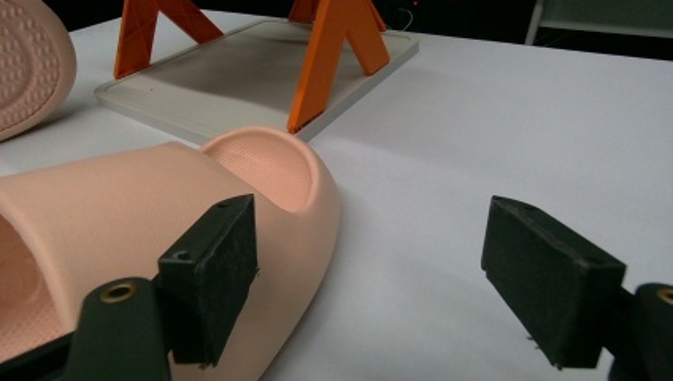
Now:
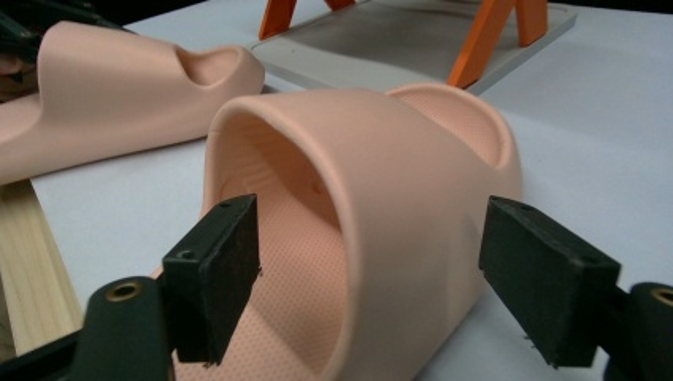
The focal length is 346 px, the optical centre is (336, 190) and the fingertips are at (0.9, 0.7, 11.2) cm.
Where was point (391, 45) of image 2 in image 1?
[249, 79]
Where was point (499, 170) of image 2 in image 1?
[302, 213]
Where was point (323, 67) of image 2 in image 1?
[178, 106]
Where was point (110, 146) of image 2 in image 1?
out of view
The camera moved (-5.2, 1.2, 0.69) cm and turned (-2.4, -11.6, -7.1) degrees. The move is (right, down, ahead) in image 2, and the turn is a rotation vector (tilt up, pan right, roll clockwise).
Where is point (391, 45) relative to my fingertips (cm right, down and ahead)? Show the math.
In image 1: (249, 79)
Lens distortion: small
With the camera's turn undone = (249, 79) rotated by (2.4, 11.6, 7.1) degrees = (335, 60)
Disparity in x = 335 - 391 = -56 px
Pixels from centre = 335 - 336 = -1 px
Depth = (focal length * move right - pixels from centre * move ahead) / disparity = (346 * (-5.2) - (-1) * 0.69) / (-56) = (-1799.2 - (-0.69)) / (-56) = -1798.51 / (-56) = 32.1 cm
Right of the camera = (x - centre x) * depth / focal length = (391 - 336) * 32.1 / 346 = 5.1 cm
Down from the camera = (y - centre y) * depth / focal length = (45 - 190) * 32.1 / 346 = -13.5 cm
Offset = (right, down, depth) - fingertips = (5.1, -13.5, 32.1) - (0.9, 0.7, 11.2) = (4.2, -14.2, 20.9) cm
Between the fingers? no
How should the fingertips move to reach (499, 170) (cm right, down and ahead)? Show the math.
In image 1: (302, 213)
Lens distortion: small
With the camera's turn undone = (302, 213) rotated by (2.4, 11.6, 7.1) degrees = (370, 198)
Disparity in x = 370 - 499 = -129 px
Pixels from centre = 370 - 336 = 34 px
Depth = (focal length * move right - pixels from centre * move ahead) / disparity = (346 * (-5.2) - 34 * 0.69) / (-129) = (-1799.2 - 23.46) / (-129) = -1822.66 / (-129) = 14.1 cm
Right of the camera = (x - centre x) * depth / focal length = (499 - 336) * 14.1 / 346 = 6.6 cm
Down from the camera = (y - centre y) * depth / focal length = (170 - 190) * 14.1 / 346 = -0.8 cm
Offset = (right, down, depth) - fingertips = (6.6, -0.8, 14.1) - (0.9, 0.7, 11.2) = (5.7, -1.5, 2.9) cm
Between the fingers? no
